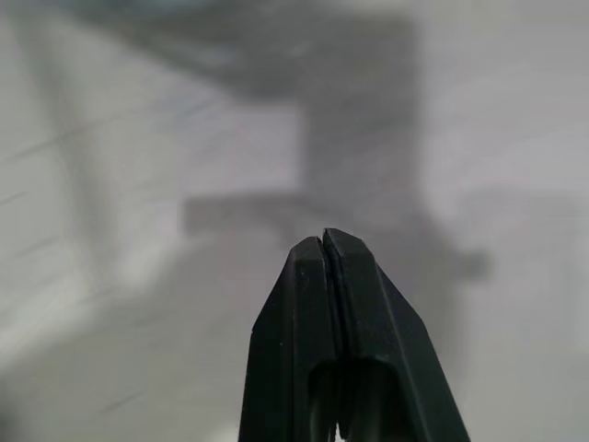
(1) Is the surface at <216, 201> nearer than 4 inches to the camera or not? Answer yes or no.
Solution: No
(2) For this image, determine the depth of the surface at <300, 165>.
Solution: 145 millimetres
